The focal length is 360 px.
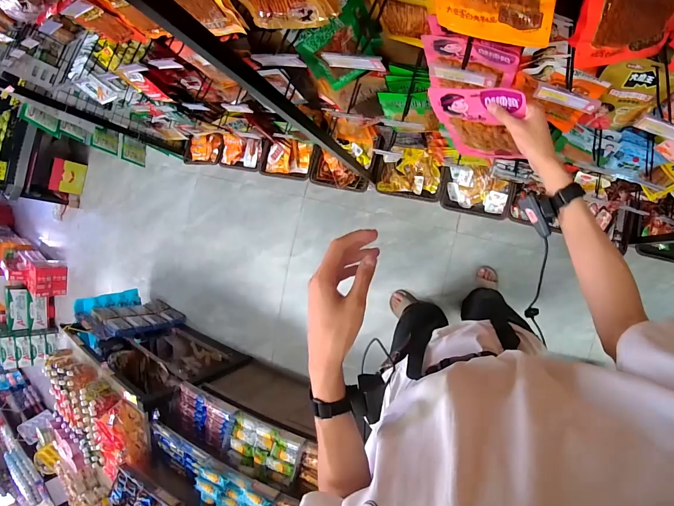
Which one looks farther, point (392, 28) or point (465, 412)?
point (392, 28)

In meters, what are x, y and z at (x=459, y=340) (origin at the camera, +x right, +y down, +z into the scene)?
(0.189, 0.141, 0.528)

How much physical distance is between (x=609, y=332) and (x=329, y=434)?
0.395 metres

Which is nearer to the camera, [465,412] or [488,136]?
[465,412]

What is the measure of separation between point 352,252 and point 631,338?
14.26 inches

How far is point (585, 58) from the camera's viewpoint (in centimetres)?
36.5

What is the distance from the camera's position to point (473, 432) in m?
0.289

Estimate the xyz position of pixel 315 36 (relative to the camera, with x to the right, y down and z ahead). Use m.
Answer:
(-0.070, -0.452, 0.661)

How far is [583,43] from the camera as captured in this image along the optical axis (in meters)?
0.345

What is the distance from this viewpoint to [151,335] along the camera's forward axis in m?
1.929

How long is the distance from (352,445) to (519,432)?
23.8 centimetres

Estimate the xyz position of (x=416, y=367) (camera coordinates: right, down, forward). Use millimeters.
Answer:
(117, 178, 525)

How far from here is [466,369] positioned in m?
0.420

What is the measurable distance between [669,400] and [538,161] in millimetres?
388

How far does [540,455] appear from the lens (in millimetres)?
217

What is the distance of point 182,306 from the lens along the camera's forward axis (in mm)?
2247

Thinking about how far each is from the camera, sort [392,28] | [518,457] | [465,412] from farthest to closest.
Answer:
[392,28]
[465,412]
[518,457]

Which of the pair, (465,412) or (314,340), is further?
(314,340)

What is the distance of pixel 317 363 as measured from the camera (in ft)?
1.329

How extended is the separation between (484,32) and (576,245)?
0.339 meters

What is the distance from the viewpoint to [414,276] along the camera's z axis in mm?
1654

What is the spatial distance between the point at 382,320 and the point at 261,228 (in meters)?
0.844

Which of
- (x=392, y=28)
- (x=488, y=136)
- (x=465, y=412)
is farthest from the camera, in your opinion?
(x=392, y=28)
